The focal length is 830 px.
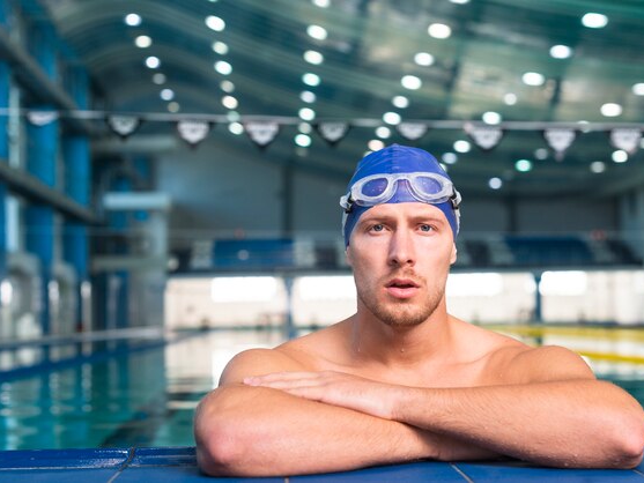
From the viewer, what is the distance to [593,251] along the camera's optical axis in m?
38.7

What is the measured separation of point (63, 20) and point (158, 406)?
19962 mm

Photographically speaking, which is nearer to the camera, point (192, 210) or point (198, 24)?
point (198, 24)

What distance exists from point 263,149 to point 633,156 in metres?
21.0

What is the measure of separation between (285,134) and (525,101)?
43.7 feet

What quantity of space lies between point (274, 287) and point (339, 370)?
125ft

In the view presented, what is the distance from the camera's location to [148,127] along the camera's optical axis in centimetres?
3806

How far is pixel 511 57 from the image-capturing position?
1954 cm

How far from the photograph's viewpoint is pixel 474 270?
37034 millimetres

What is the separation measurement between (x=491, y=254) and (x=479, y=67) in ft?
64.2

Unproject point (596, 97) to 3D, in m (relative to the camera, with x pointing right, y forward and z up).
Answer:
(7.21, 21.86, 3.79)

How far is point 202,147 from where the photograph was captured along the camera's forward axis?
40.8 m

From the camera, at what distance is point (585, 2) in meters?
15.2

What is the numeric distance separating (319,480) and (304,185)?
39476 millimetres

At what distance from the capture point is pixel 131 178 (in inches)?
1494

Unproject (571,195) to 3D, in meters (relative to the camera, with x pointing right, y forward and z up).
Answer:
(12.01, 39.97, 2.20)

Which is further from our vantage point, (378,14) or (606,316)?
(606,316)

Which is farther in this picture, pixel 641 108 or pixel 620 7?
pixel 641 108

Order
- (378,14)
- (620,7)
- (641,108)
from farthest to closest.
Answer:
(641,108)
(378,14)
(620,7)

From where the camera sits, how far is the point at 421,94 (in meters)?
24.1

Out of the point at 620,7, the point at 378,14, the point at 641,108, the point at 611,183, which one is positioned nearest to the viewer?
the point at 620,7

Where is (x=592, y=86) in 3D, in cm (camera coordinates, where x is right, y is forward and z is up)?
(681, 2092, 391)

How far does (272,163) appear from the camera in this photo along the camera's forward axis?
41395 mm
